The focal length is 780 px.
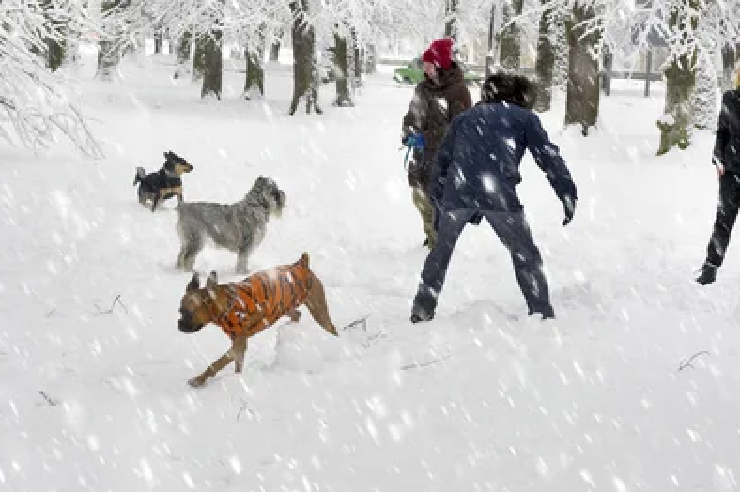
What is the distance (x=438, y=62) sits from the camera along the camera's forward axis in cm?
753

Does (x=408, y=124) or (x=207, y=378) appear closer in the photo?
(x=207, y=378)

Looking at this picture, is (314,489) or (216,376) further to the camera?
(216,376)

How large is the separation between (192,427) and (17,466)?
0.91m

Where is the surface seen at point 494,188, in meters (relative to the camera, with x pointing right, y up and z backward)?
(0.89, 0.41, -5.65)

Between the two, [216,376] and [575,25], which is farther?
[575,25]

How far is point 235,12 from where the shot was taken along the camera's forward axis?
1812cm

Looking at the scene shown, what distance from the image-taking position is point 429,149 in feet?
25.5

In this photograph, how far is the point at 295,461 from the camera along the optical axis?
4.05 metres

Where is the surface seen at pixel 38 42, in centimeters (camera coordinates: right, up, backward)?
(-360, 221, -838)

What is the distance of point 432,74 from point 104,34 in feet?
11.0

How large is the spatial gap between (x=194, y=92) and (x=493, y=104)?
19.3m

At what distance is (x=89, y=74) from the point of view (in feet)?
92.0

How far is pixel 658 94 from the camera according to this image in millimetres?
32033

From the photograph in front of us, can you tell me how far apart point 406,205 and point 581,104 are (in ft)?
21.2

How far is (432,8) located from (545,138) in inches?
731

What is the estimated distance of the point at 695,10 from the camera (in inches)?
490

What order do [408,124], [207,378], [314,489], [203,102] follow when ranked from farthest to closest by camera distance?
[203,102], [408,124], [207,378], [314,489]

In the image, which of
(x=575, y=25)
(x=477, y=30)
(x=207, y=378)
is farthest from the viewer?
(x=477, y=30)

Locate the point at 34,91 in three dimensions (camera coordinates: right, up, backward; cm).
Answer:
(-385, 178, -887)

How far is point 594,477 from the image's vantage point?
3.77 meters

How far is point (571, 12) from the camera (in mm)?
15314

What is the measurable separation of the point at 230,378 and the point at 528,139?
8.73 feet
